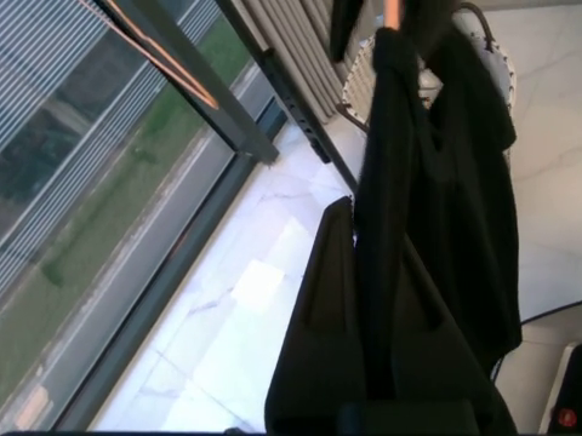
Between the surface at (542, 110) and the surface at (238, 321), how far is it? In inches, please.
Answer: 47.3 in.
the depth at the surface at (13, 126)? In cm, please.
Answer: 113.7 cm.
